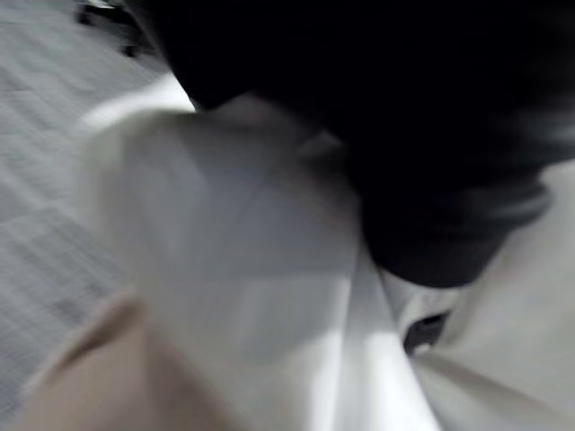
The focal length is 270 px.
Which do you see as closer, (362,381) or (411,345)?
(362,381)

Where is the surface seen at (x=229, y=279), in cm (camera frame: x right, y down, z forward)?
(-1.8, 1.5, 7.3)

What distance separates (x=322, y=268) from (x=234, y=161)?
0.038 m

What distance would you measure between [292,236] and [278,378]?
37mm

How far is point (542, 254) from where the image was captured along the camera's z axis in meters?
0.095

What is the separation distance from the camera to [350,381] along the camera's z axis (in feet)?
0.236

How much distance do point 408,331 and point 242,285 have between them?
0.215ft

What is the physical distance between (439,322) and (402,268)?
0.161ft

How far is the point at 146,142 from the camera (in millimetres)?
77

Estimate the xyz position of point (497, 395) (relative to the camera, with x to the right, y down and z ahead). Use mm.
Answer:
(83, 70, 111)

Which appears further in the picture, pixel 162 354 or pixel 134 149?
pixel 162 354

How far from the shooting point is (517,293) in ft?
0.332

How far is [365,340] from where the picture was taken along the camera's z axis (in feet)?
0.243

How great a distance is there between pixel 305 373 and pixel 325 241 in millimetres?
35

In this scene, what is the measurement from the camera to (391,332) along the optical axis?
7.8cm

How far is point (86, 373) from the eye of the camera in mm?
110

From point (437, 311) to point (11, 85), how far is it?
1.438 m

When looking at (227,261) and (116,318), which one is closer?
(227,261)

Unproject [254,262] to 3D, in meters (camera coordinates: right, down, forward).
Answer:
(-0.011, 0.010, 0.073)

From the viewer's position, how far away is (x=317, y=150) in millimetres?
75

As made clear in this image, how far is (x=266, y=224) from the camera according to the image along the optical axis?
74 mm
